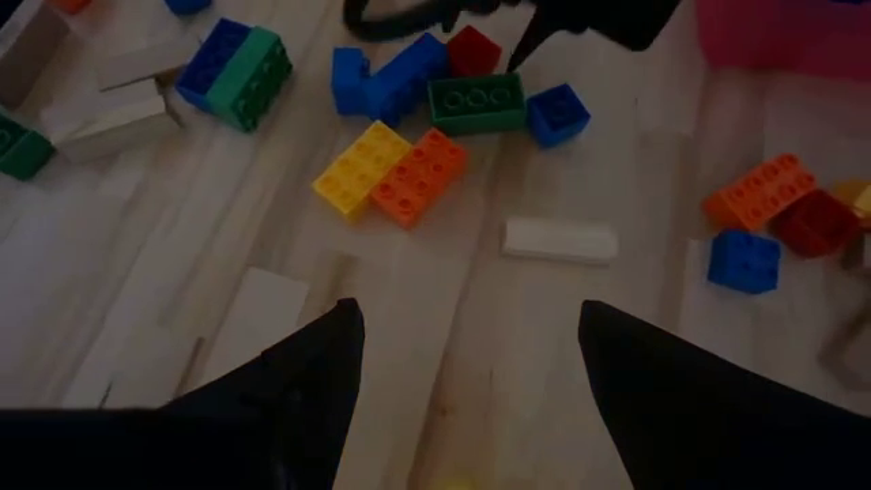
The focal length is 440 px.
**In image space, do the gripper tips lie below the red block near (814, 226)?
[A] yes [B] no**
A

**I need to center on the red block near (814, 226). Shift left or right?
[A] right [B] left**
A

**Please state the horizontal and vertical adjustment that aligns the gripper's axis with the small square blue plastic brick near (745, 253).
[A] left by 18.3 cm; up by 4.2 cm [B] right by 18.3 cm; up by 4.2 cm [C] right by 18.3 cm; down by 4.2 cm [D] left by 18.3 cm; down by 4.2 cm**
C

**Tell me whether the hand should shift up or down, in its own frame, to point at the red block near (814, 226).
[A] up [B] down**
B

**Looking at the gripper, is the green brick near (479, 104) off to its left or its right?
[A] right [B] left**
A

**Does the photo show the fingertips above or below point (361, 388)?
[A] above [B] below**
A

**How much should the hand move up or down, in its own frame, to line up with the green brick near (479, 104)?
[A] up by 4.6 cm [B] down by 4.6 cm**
A

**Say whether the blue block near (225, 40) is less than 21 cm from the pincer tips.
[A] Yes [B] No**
B

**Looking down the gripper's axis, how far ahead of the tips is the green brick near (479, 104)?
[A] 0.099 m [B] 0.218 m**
B

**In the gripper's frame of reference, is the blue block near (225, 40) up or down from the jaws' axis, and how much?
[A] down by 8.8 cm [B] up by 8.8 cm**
B

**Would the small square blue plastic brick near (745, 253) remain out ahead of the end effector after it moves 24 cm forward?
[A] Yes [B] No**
B

